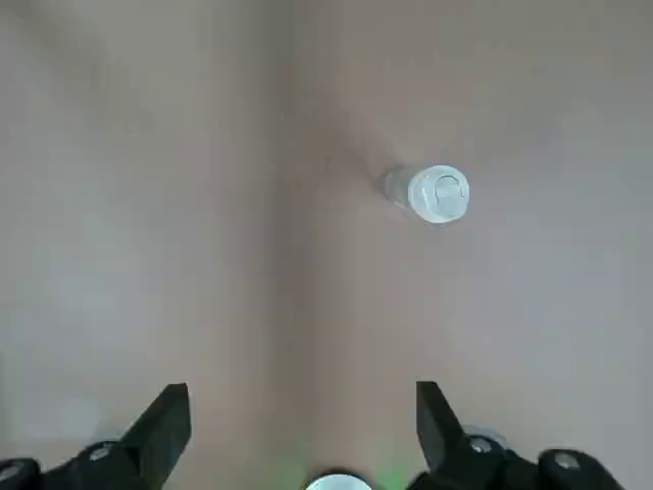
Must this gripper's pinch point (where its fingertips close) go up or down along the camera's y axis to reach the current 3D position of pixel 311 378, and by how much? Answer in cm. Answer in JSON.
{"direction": "down", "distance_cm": 17.6}

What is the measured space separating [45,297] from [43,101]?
0.33m

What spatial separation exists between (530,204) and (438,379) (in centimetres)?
33.1

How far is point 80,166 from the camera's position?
0.63 meters

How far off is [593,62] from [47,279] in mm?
942

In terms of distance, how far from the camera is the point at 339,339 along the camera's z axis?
0.68 metres

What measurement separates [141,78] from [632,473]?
107.7 centimetres

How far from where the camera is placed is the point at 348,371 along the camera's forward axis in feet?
2.26

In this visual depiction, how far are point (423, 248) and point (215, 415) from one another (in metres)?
0.47

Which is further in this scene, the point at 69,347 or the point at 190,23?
the point at 69,347

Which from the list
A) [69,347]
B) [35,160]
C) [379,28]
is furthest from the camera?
[69,347]

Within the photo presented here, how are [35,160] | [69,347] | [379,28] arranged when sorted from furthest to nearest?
[69,347], [35,160], [379,28]

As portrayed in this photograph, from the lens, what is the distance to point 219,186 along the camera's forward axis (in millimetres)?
635

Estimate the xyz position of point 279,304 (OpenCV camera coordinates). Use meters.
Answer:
(-0.083, 0.098, 0.669)

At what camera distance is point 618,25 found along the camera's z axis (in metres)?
0.58

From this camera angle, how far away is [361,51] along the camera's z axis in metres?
0.59

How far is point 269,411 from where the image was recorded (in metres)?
0.71

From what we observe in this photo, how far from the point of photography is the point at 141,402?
0.71 meters

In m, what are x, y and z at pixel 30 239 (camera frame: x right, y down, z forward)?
(-0.501, -0.012, 0.658)

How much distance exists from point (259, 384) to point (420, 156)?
47.4cm

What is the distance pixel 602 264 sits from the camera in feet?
2.11

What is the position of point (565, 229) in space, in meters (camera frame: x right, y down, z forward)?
(0.385, -0.028, 0.634)

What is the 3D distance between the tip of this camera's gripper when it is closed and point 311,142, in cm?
51.3

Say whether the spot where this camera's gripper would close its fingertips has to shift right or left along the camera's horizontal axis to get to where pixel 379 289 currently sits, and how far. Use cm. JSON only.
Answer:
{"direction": "right", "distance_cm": 9.4}

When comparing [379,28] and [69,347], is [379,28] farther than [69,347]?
No

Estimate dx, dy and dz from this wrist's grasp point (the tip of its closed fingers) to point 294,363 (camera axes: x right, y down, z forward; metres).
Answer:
(-0.050, 0.149, 0.532)
